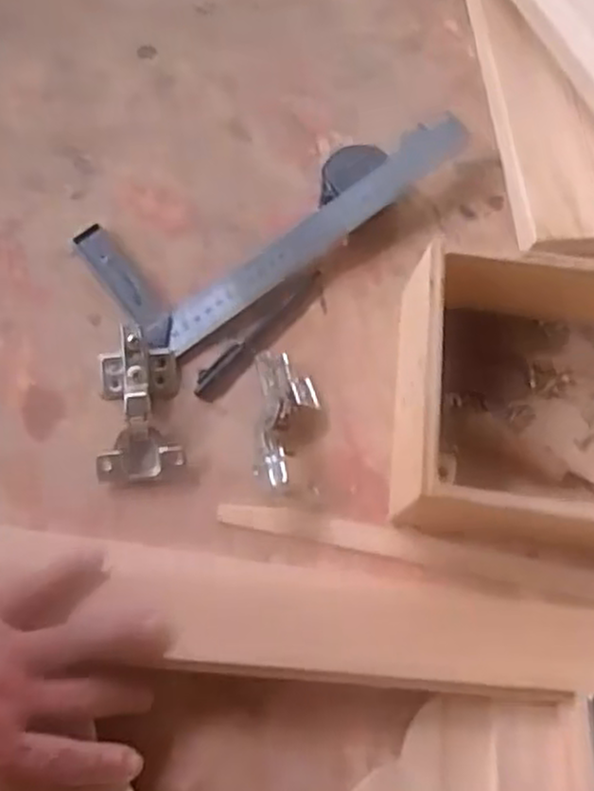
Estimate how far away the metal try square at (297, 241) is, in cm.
58.1
